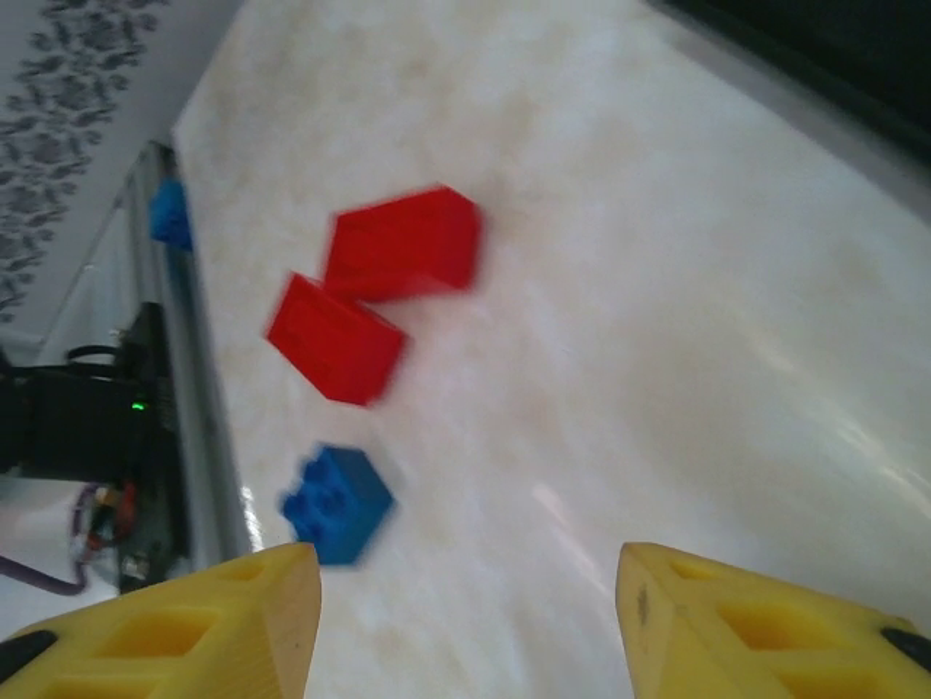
### In the photo, does the red lego at pixel [409, 246] appear to the left of the hand? (yes/no)
Yes.

### Ignoring left-right and up-down, how far ahead of the fingers along the approach axis is the red lego at pixel [409, 246]?
About 4.9 in.

### Seen from my wrist camera, is the red lego at pixel [409, 246] above or below my line, and how far?
0.8 in up.

